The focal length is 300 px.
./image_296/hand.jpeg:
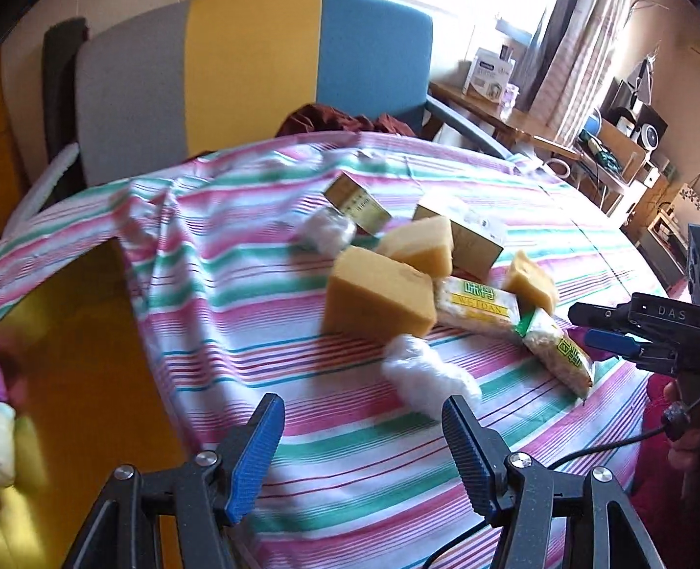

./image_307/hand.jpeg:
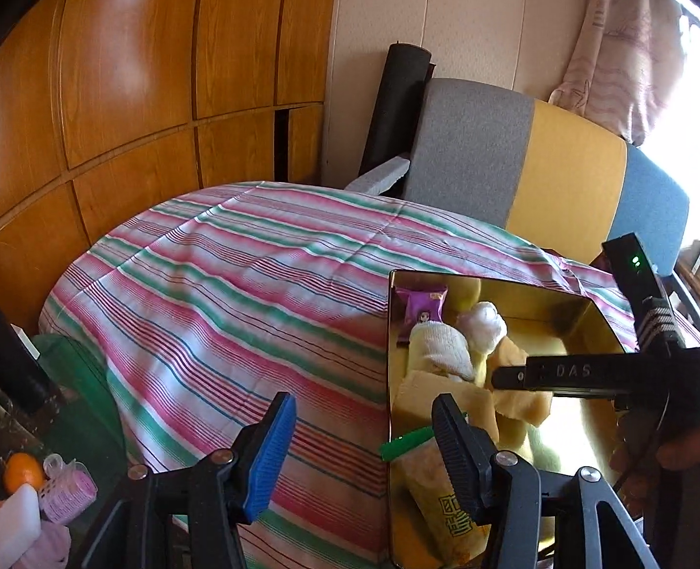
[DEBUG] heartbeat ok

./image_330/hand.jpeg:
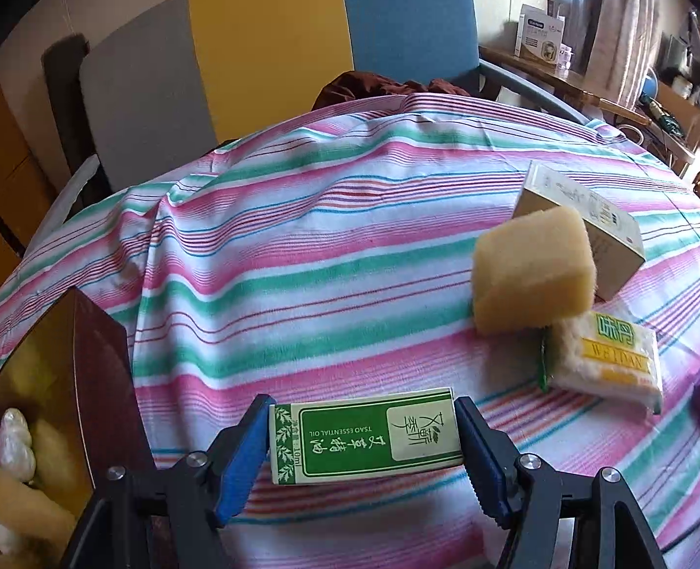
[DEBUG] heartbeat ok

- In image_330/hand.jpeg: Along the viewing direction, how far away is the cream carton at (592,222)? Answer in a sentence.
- From where the picture was taken, the cream carton at (592,222) is about 0.140m away.
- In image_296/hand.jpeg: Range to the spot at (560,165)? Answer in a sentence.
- The distance between the camera and the spot at (560,165) comes out to 0.905m.
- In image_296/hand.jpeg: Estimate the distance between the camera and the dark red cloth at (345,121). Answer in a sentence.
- The depth at the dark red cloth at (345,121) is 0.583m.
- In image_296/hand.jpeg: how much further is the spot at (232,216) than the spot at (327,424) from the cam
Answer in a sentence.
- The difference in camera distance, the spot at (232,216) minus the spot at (327,424), is 0.131m.
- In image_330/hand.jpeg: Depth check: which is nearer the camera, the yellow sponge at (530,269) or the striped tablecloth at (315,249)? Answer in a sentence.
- For the yellow sponge at (530,269) versus the striped tablecloth at (315,249), closer to the camera is the yellow sponge.
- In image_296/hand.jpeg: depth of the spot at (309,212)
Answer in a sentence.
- The spot at (309,212) sits 0.326m from the camera.
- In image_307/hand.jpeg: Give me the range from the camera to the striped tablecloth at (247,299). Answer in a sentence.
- Along the camera's viewing axis, the striped tablecloth at (247,299) is 0.343m out.
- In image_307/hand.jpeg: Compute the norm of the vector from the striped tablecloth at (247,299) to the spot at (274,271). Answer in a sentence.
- From the striped tablecloth at (247,299) to the spot at (274,271) it is 0.063m.
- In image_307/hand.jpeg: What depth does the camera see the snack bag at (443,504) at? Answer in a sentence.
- From where the picture was taken, the snack bag at (443,504) is about 0.130m away.
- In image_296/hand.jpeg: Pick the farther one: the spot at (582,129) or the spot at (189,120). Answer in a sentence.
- Between the spot at (582,129) and the spot at (189,120), the greater distance from the camera belongs to the spot at (582,129).
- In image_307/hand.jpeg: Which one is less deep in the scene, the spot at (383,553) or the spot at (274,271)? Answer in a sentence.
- Comparing the spot at (383,553) with the spot at (274,271), the nearer to the camera is the spot at (383,553).
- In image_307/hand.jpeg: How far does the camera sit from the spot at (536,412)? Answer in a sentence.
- The distance between the lens and the spot at (536,412) is 0.192m.
